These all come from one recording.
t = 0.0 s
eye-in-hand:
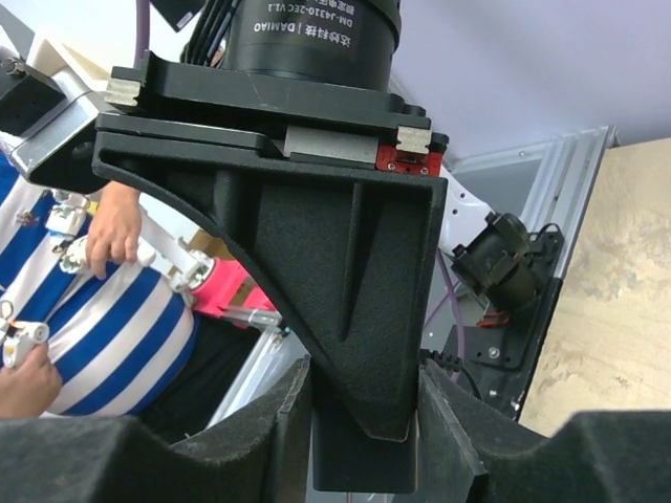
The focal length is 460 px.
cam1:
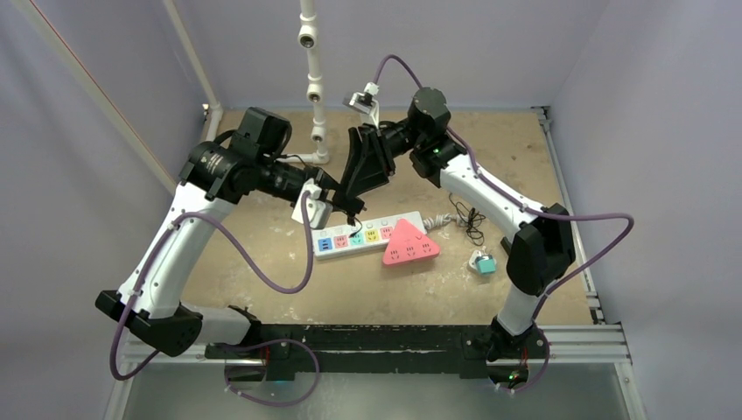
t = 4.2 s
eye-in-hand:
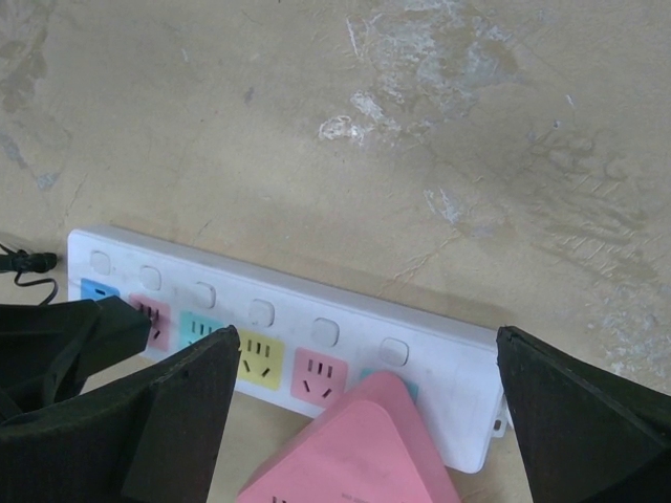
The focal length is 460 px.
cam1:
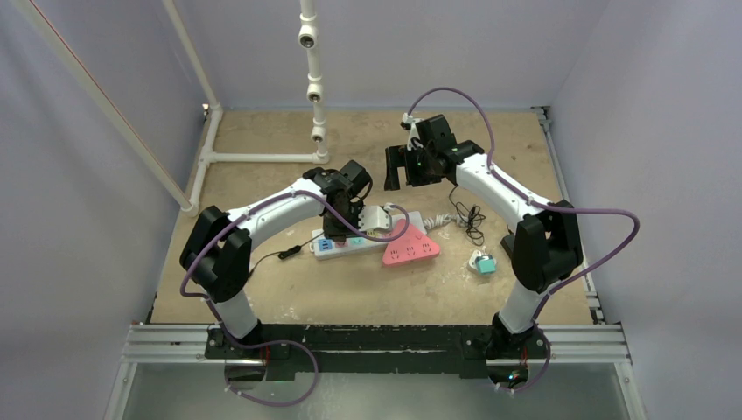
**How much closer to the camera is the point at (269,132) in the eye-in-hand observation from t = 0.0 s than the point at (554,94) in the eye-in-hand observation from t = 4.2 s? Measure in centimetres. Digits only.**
9.7

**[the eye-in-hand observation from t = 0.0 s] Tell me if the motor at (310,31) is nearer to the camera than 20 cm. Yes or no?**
Yes

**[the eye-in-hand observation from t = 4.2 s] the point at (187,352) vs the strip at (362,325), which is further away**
strip at (362,325)

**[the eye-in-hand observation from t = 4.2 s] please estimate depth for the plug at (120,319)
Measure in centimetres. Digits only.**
27.9

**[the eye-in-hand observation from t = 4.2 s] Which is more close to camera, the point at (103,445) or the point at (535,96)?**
point at (103,445)

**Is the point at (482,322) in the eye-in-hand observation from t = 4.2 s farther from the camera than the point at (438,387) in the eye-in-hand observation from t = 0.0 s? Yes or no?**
Yes

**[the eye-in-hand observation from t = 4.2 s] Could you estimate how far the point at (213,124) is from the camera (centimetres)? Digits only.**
30.3

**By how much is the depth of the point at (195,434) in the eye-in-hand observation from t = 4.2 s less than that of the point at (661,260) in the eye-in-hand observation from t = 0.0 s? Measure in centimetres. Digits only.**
35.7

